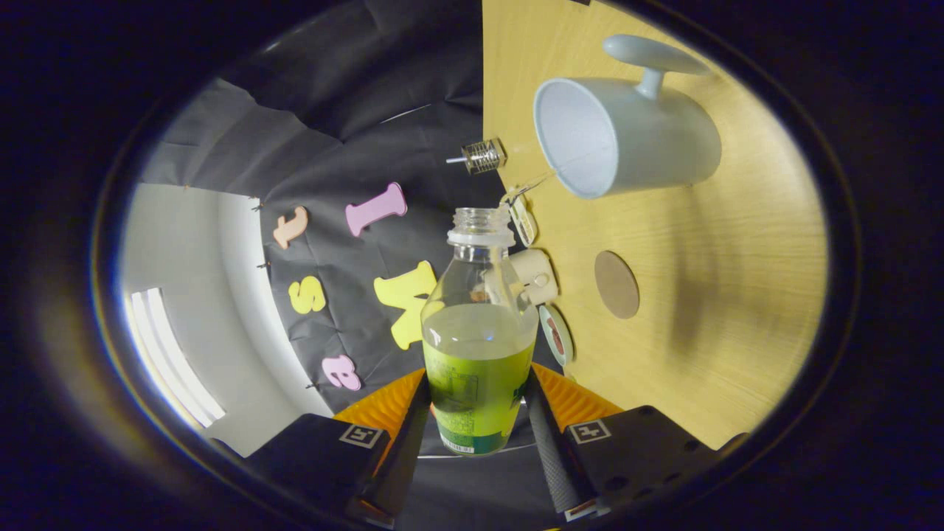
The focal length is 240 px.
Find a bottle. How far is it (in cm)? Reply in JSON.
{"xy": [480, 314], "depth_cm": 10.5}
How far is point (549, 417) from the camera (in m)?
0.080
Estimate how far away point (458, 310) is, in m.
0.106
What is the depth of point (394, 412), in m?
0.084
